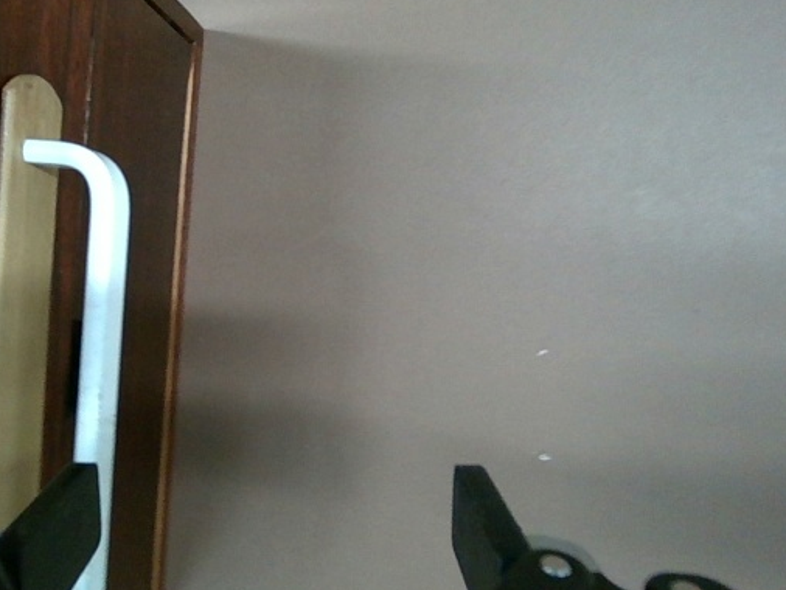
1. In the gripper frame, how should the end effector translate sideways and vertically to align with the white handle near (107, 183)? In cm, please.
5.4 centimetres to the left / 8.6 centimetres up
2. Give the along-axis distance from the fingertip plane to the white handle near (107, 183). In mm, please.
30 millimetres
